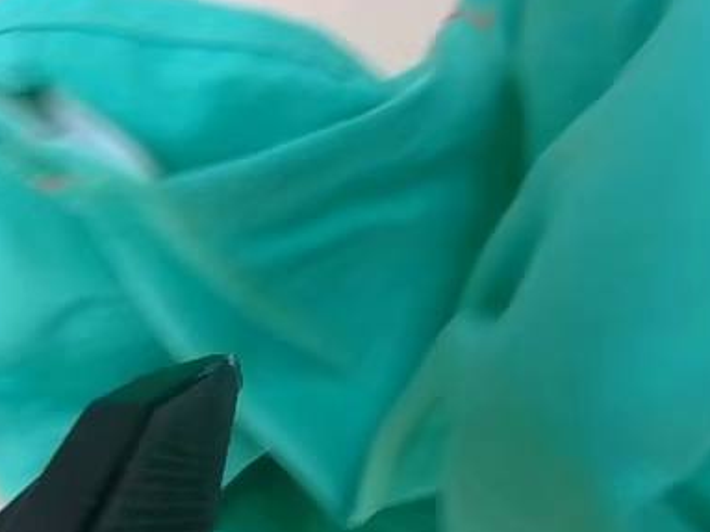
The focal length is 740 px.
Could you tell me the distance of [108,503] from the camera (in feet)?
0.22

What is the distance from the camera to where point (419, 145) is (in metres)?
0.13

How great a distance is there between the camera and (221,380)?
0.10 meters

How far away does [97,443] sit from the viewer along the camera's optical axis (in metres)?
0.07

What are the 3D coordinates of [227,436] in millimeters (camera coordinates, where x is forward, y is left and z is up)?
(97, 17, -23)

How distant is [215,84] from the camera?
0.463ft

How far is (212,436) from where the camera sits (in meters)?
0.09

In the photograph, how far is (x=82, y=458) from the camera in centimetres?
7.1

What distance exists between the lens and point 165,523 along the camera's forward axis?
77mm

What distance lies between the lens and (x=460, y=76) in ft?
0.43
